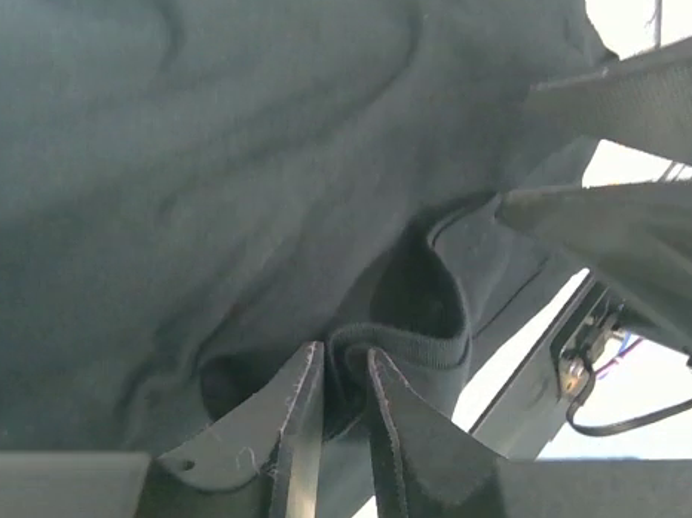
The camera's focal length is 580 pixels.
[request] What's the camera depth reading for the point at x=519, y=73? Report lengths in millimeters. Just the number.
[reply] 218
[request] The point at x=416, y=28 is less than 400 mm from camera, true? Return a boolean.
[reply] True
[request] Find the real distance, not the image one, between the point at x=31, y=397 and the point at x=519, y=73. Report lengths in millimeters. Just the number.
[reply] 190
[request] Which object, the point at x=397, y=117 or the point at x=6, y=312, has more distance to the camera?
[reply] point at x=397, y=117
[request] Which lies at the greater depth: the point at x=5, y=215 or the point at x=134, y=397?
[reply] point at x=134, y=397
